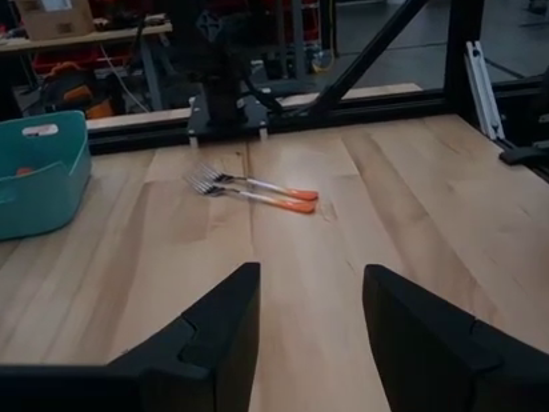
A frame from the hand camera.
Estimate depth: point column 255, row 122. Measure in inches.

The depth is 26.2 in.

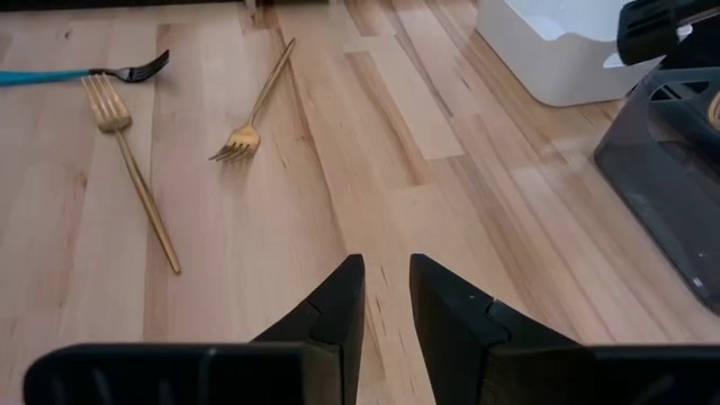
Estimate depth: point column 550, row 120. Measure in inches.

The depth is 15.1 in.

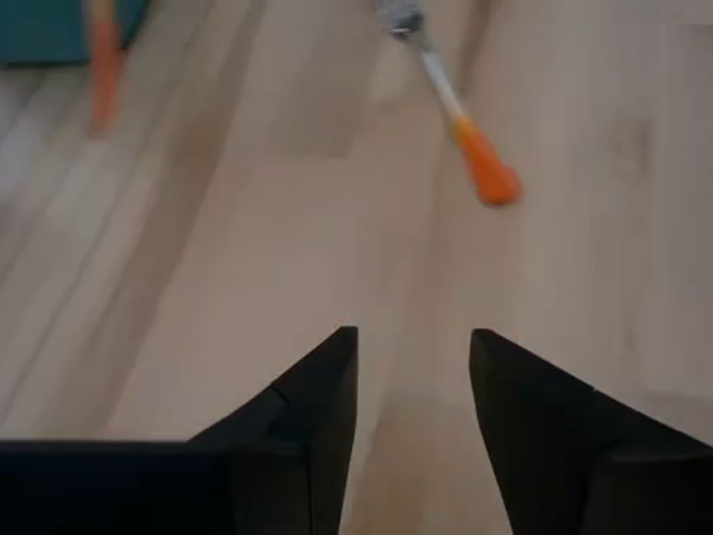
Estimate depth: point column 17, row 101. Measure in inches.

The depth is 11.8 in.

